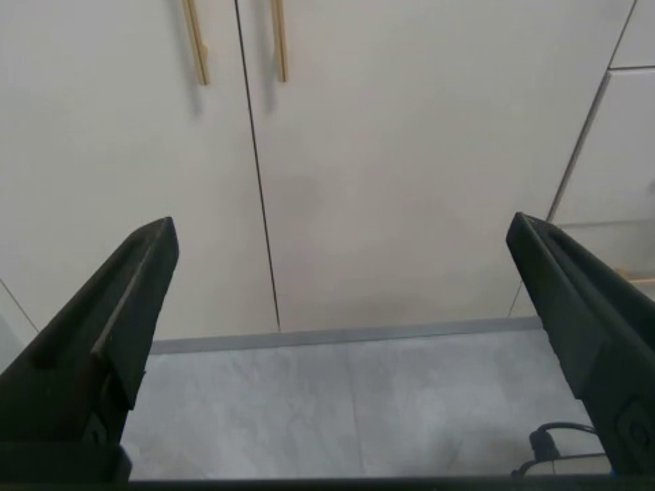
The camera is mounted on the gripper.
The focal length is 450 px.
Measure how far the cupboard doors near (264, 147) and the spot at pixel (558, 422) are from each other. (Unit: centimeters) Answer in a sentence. A string stretched from the cupboard doors near (264, 147) to the spot at pixel (558, 422) would measure 67.1 centimeters.
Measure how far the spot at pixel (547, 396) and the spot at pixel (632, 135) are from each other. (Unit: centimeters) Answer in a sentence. A string stretched from the spot at pixel (547, 396) to the spot at pixel (632, 135) would measure 46.3 centimeters.
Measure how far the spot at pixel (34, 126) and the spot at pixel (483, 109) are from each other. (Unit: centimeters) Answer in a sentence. A string stretched from the spot at pixel (34, 126) to the spot at pixel (483, 109) would measure 52.7 centimeters.
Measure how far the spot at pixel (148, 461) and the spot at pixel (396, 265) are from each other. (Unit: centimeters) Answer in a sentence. A string stretched from the spot at pixel (148, 461) to the spot at pixel (396, 265) would measure 51.1 centimeters.
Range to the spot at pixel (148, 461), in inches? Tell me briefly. The spot at pixel (148, 461) sits 27.7 inches from the camera.
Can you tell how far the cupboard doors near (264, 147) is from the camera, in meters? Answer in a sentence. The camera sees the cupboard doors near (264, 147) at a depth of 0.544 meters.
